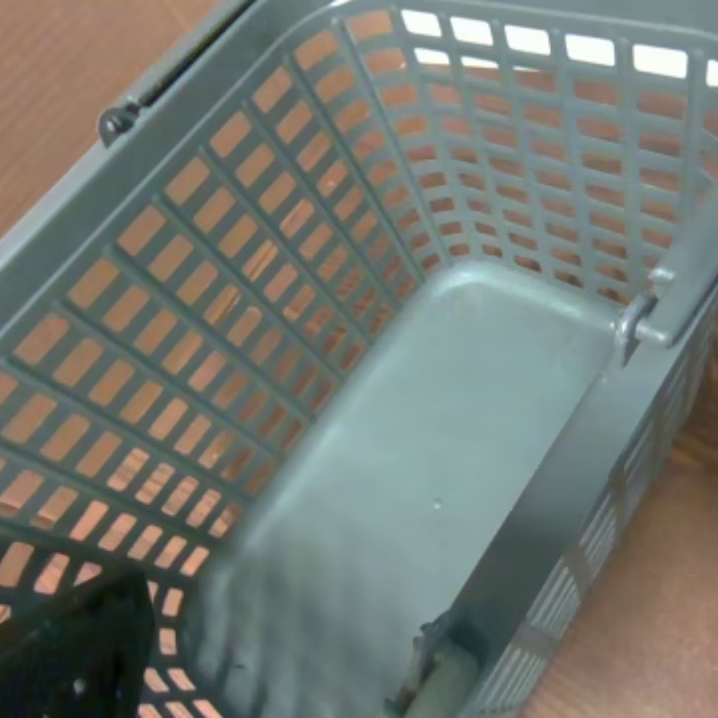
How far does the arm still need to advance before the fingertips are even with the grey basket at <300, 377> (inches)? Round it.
13
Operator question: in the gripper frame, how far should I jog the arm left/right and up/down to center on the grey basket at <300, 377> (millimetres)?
111 to the left and 143 down
